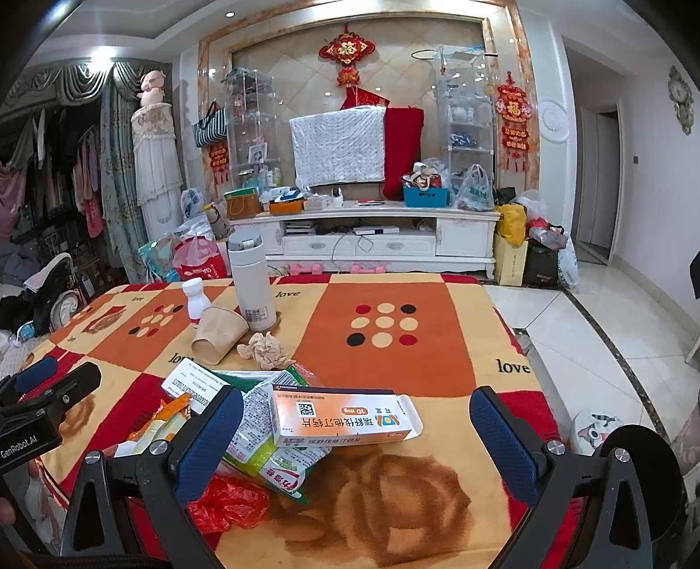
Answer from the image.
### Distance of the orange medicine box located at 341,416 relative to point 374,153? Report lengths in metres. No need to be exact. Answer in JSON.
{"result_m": 2.0}

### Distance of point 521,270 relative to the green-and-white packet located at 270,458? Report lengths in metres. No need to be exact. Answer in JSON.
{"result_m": 1.9}

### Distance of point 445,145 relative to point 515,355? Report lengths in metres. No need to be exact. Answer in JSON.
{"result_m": 1.7}

